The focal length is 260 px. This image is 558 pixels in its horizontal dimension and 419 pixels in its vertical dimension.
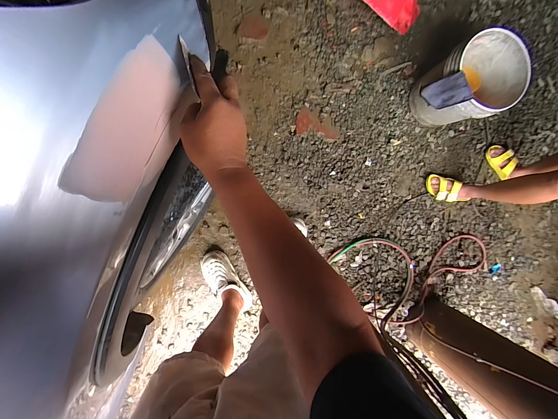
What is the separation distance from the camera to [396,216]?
124.4 centimetres

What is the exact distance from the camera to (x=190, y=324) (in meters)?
1.160

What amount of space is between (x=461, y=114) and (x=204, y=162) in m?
1.115

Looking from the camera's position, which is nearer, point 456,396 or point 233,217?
point 233,217

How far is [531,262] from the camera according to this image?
4.351ft

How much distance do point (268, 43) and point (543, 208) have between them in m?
1.598

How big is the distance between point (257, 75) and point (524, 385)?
1450mm

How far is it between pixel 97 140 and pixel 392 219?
1216 mm

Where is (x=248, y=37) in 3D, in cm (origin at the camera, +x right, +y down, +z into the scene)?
(-13.4, -75.8, 114.5)

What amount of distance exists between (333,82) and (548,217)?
51.66 inches

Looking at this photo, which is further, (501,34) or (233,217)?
(501,34)

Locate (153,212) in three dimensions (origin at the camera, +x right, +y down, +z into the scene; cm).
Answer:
(-20.2, 0.5, 42.1)

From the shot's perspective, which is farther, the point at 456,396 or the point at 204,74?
the point at 456,396

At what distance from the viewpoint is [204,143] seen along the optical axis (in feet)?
1.082

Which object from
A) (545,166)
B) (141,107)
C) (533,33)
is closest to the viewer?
(141,107)

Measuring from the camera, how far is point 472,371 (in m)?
0.931

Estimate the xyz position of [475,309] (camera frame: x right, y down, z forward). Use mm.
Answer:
(1008, 512, 1332)

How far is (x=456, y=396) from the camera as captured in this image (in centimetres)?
138.0

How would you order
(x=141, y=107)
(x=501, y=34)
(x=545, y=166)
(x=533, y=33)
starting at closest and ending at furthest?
(x=141, y=107), (x=501, y=34), (x=545, y=166), (x=533, y=33)

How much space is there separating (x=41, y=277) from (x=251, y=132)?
100.6cm

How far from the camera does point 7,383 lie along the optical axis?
0.919 ft

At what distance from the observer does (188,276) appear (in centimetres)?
115.5

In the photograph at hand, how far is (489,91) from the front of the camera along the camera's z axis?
109.4 centimetres
